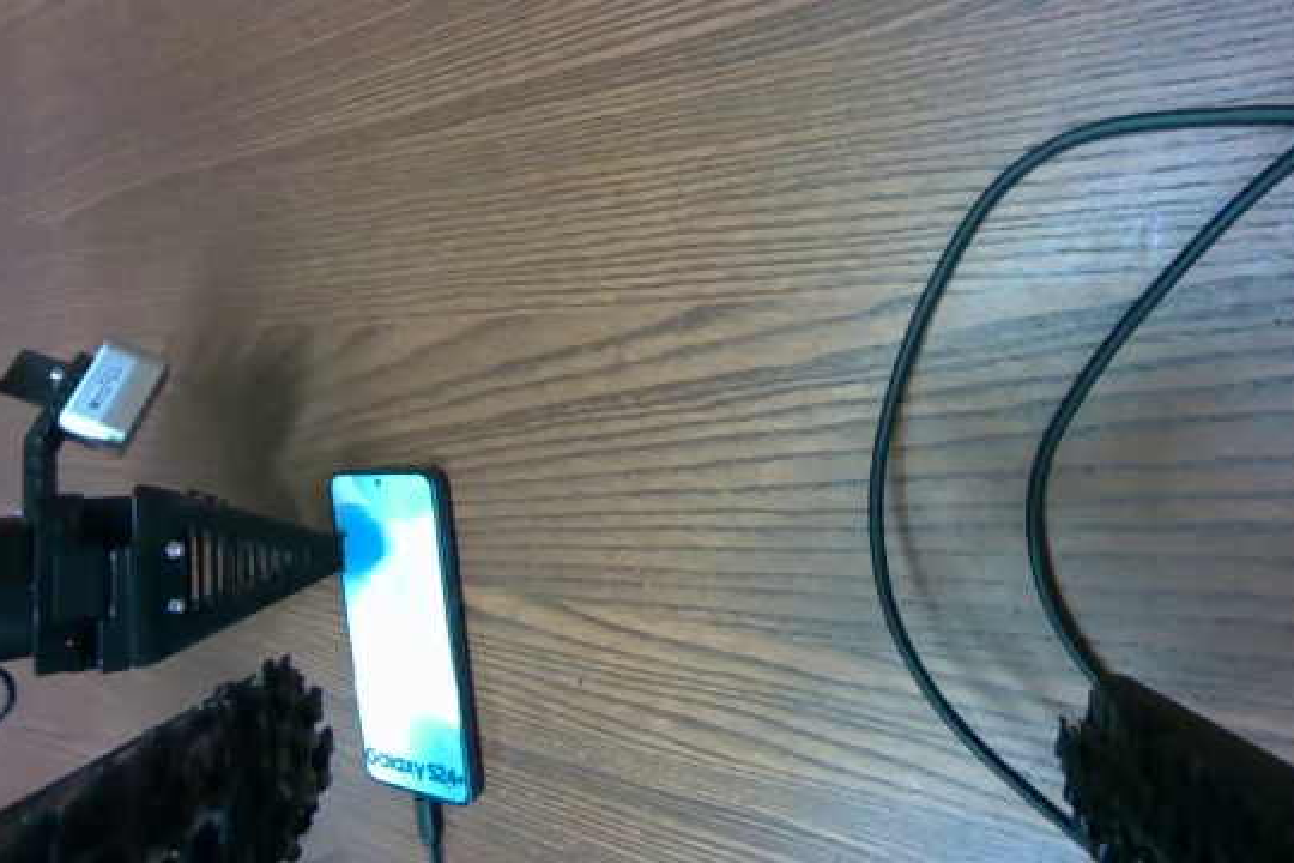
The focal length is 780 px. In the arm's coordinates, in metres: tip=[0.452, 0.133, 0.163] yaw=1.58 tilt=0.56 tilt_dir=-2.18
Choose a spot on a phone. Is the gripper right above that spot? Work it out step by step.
Phone: pixel (394, 518)
Spot straight below the gripper: (955, 486)
Offset right in the picture ≈ -0.247 m
Offset up in the picture ≈ -0.038 m
Picture right, in the arm's axes = (cos(yaw), sin(yaw)) = (cos(1.58), sin(1.58)) = (-0.009, 1.000)
Picture up, in the arm's axes = (-sin(yaw), cos(yaw)) = (-1.000, -0.009)
Move = offset right × picture right + offset up × picture up = -0.247 × (-0.009, 1.000) + (-0.038) × (-1.000, -0.009) = (0.040, -0.247) m
New position = tip + move = (0.452, 0.133) + (0.040, -0.247) = (0.492, -0.114) m
Distance to move = √(0.040² + (-0.247)²) = 0.250 m
Lined up (within 0.02 m)? 0.250 ≥ 0.02, so no
